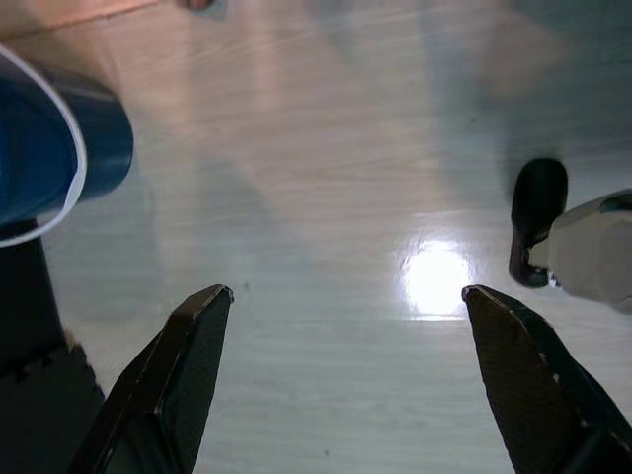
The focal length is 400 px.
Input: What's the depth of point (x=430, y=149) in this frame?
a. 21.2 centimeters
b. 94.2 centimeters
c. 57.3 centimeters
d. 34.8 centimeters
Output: c
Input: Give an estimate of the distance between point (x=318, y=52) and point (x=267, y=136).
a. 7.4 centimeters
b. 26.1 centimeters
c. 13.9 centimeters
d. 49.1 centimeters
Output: c
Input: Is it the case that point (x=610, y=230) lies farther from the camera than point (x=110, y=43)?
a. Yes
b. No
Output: b
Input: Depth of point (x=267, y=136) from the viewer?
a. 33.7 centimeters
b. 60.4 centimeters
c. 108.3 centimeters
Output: b
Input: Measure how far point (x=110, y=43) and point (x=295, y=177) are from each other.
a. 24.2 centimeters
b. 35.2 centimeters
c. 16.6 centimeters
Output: b
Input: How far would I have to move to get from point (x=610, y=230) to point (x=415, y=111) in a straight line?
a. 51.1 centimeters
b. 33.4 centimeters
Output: b
